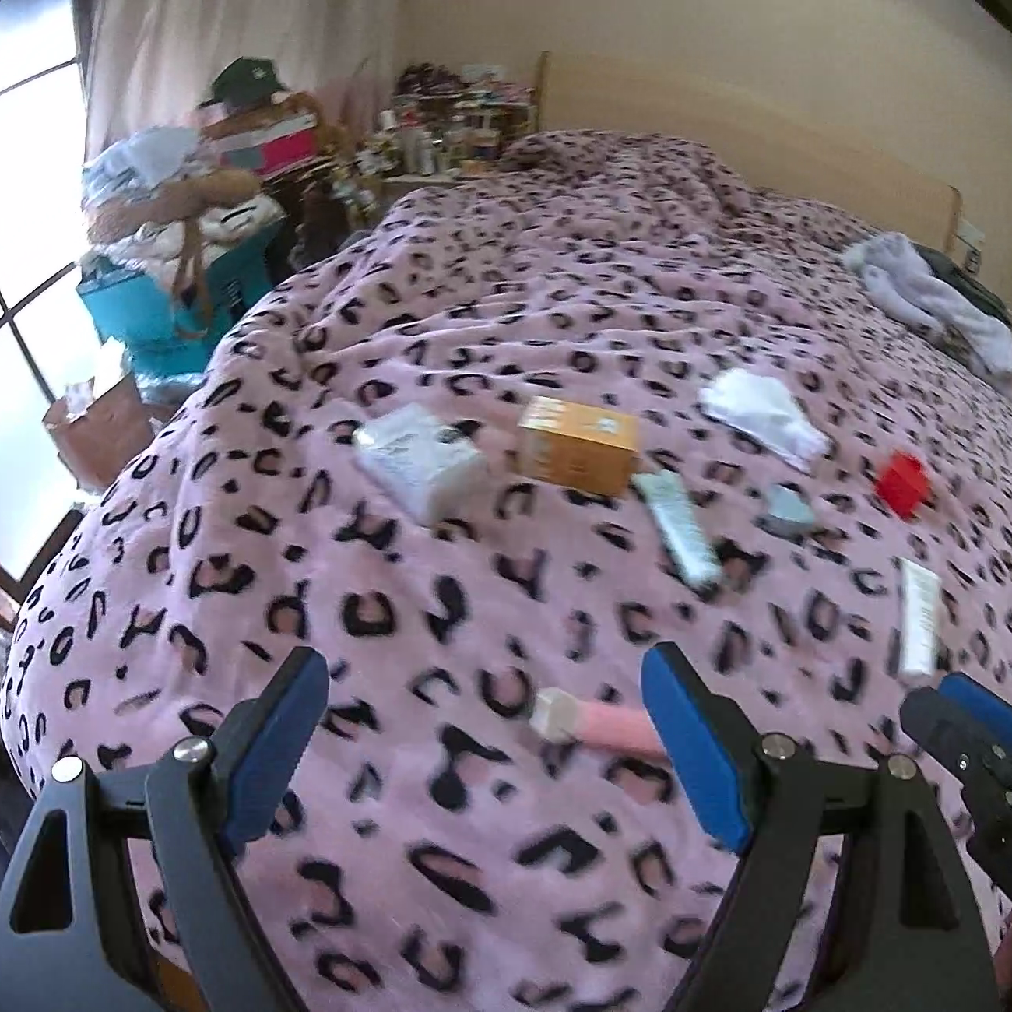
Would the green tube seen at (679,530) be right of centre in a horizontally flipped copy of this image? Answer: no
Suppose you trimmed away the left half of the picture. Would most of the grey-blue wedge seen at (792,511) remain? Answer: yes
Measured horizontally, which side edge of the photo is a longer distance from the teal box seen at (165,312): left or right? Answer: right
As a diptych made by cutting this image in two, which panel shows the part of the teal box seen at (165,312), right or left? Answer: left
